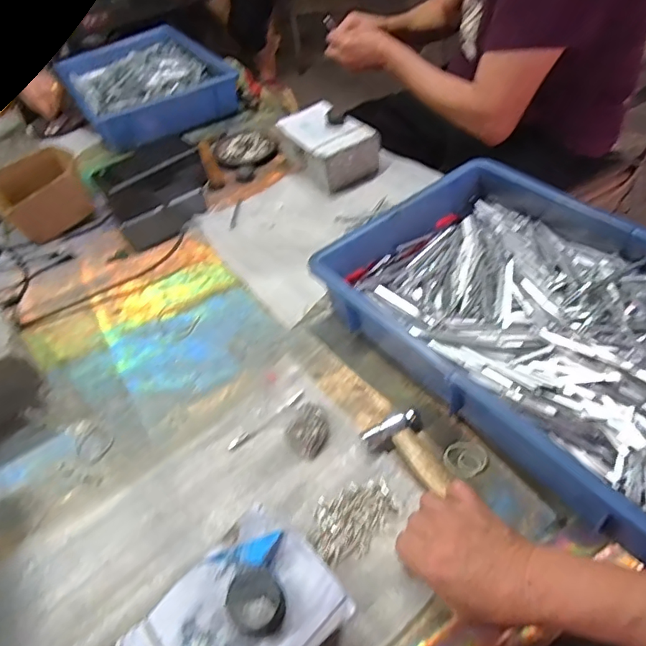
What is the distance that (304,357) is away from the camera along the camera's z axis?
1.811 ft

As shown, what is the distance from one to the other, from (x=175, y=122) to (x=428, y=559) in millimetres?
858

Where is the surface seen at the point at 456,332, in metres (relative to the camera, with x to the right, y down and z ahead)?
(0.136, 0.009, 0.510)

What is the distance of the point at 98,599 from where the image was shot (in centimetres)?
39.5

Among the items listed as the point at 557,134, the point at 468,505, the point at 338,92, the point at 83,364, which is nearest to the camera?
the point at 468,505

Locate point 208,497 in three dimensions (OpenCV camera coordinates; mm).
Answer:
(-102, 155, 445)

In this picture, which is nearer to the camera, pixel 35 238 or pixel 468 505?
pixel 468 505

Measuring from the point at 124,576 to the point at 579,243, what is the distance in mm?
570

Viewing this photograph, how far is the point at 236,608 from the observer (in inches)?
13.19

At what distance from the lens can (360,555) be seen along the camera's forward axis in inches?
16.20

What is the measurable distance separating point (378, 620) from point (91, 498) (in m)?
0.271

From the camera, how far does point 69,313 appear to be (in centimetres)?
64.6

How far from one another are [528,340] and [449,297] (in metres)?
0.105

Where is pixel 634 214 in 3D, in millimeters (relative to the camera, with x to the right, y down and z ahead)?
(881, -307, 1414)

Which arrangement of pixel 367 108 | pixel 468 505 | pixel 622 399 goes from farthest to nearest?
pixel 367 108 → pixel 622 399 → pixel 468 505

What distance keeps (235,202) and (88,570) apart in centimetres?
52.4

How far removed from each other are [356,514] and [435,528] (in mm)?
83

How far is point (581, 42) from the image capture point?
74.1 cm

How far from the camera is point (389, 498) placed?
1.440 ft

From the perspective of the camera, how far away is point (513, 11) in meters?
0.749

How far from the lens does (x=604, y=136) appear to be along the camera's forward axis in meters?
0.840

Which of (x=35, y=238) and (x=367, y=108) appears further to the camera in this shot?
(x=367, y=108)
